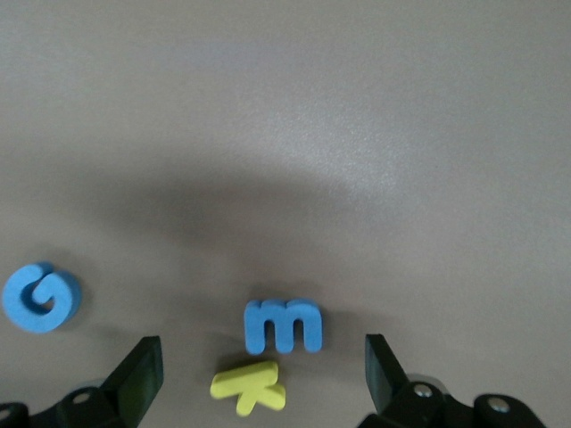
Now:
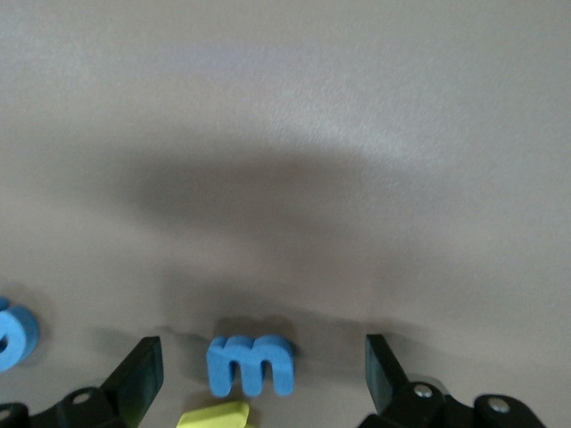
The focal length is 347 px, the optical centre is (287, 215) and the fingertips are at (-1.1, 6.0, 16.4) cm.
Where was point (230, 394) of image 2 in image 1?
[264, 351]
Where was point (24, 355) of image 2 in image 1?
[68, 317]
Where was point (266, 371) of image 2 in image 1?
[298, 329]
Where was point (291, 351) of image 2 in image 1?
[320, 312]
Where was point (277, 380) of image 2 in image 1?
[307, 337]
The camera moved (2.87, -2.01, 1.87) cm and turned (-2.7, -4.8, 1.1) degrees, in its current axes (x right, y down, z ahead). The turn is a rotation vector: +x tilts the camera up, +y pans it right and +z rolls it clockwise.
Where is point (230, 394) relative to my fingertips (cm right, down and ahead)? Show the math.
Match in image 1: (264, 351)
Lens distortion: small
Corrected for the turn = (264, 351) rotated by (2.7, 4.8, -1.1) degrees = (296, 332)
Disparity in x = 296 - 230 = 66 px
Pixels from centre = 296 - 287 = 9 px
Depth = (focal length · move right - pixels from centre · move ahead) / disparity = (347 · 2.87 - 9 · 1.87) / 66 = (995.89 - 16.83) / 66 = 979.06 / 66 = 14.8 cm
Right of the camera = (x - centre x) · depth / focal length = (230 - 287) · 14.8 / 347 = -2.4 cm
Down from the camera = (y - centre y) · depth / focal length = (394 - 215) · 14.8 / 347 = 7.6 cm
Offset = (right, down, depth) - fingertips = (-2.4, 7.6, 14.8) - (-1.1, 6.0, 16.4) = (-1.3, 1.6, -1.6) cm
Would the fingertips close on that exact spot? maybe
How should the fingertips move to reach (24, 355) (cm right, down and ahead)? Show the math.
Match in image 1: (68, 317)
Lens distortion: small
Corrected for the turn = (68, 317) rotated by (2.7, 4.8, -1.1) degrees = (111, 299)
Disparity in x = 111 - 24 = 87 px
Pixels from centre = 111 - 287 = -176 px
Depth = (focal length · move right - pixels from centre · move ahead) / disparity = (347 · 2.87 - (-176) · 1.87) / 87 = (995.89 - (-329.12)) / 87 = 1325.01 / 87 = 15.2 cm
Right of the camera ≈ -11.7 cm
Down from the camera ≈ 6.2 cm
Offset = (right, down, depth) - fingertips = (-11.7, 6.2, 15.2) - (-1.1, 6.0, 16.4) = (-10.6, 0.2, -1.2) cm
Would the fingertips close on that exact spot? no
